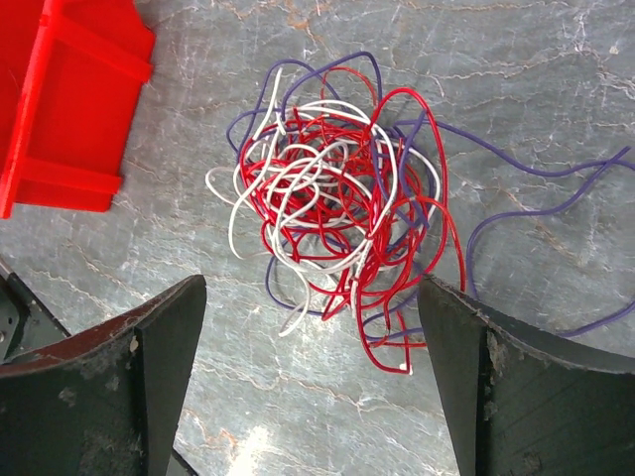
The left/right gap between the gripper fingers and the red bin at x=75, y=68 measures 15.3cm to the left.
